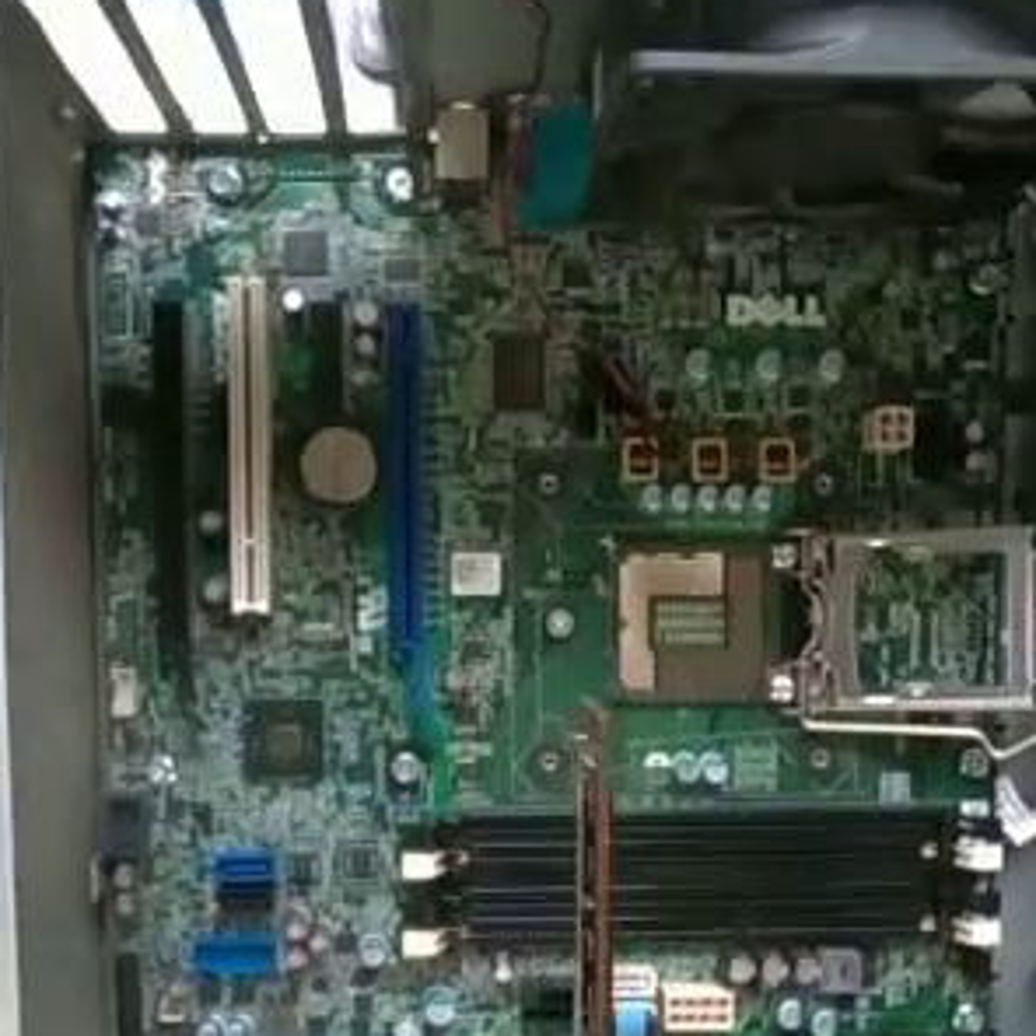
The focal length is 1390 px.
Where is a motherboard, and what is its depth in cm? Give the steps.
Pixel: (446, 477)
Endpoints: (101, 605), (1011, 601)
Span in the image = √((1011 − 101)² + (605 − 601)²) = 910 px
Actual span ≈ 24.4 cm
Distance = focal length × actual span ÷ span in the image = 1390 × 24.4 ÷ 910 = 37.3 cm
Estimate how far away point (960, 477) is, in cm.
37.8
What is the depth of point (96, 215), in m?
0.364
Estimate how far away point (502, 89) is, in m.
0.314
